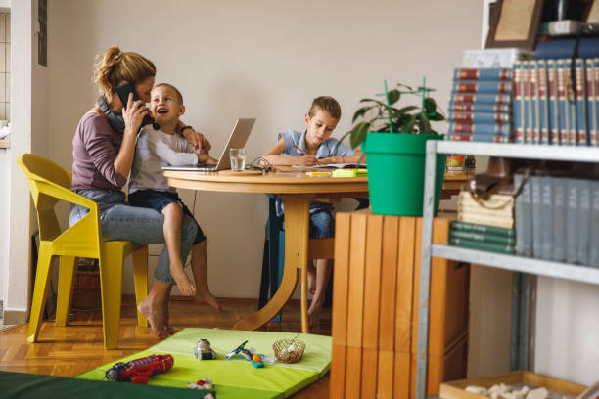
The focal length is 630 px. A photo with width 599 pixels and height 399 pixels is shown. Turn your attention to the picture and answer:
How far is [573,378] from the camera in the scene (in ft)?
5.94

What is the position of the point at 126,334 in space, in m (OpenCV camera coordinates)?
(-0.81, 0.64, 2.97)

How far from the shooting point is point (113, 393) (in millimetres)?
2082

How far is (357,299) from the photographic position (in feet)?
5.92

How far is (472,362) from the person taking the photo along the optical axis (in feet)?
6.49

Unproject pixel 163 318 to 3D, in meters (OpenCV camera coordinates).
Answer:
(-0.62, 0.54, 2.88)

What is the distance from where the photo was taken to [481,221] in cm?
161

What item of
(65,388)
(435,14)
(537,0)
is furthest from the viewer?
(435,14)

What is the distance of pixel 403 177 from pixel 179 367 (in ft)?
3.99

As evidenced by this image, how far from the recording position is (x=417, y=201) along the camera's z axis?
1.77 metres

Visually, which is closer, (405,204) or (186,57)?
(405,204)

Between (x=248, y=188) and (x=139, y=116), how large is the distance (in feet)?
2.37

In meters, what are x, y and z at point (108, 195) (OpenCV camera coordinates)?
(-0.90, -0.02, 2.98)

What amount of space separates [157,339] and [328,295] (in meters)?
1.08

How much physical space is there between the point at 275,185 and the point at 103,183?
934 mm

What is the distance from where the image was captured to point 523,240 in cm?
152

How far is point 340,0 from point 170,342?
2.18 m

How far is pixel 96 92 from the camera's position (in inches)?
145

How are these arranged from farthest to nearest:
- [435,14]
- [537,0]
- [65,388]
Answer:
[435,14] → [65,388] → [537,0]

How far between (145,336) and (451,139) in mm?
1917

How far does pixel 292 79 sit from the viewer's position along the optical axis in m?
3.72

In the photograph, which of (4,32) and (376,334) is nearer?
(376,334)

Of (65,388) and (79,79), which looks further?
(79,79)
